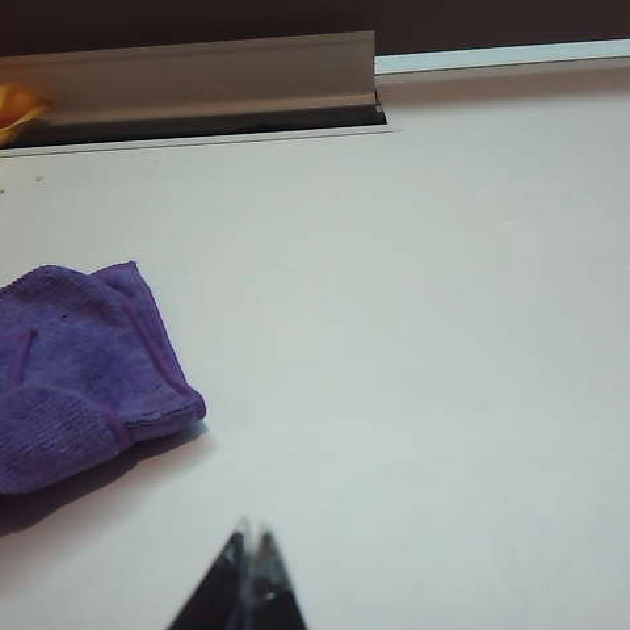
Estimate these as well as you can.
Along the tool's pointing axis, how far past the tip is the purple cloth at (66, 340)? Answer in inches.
7.6 in more.
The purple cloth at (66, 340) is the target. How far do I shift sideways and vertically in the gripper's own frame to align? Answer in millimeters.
Move 116 mm to the left and 79 mm down.
